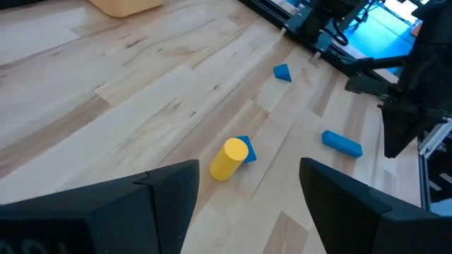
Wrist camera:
Shove the blue block at x=337, y=142 away from the yellow cylinder at x=233, y=154: does it go right or left in this picture?
a: right b: left
Answer: a
Setting something down next to the blue block at x=337, y=142 but not between the blue block at x=337, y=142 and the yellow cylinder at x=233, y=154, which side of the blue block at x=337, y=142 should it go, left or right?
a: left b: right
Answer: b
Suppose both were swapped for identical balls at the same spots. Which ball would appear larger, the blue block at x=337, y=142 or the yellow cylinder at x=233, y=154?
a: the blue block b: the yellow cylinder
Answer: b
If a depth cutoff kept only the closer of the yellow cylinder at x=233, y=154 and the blue block at x=337, y=142, would the yellow cylinder at x=233, y=154 be cut out?
a: no b: yes
Answer: a
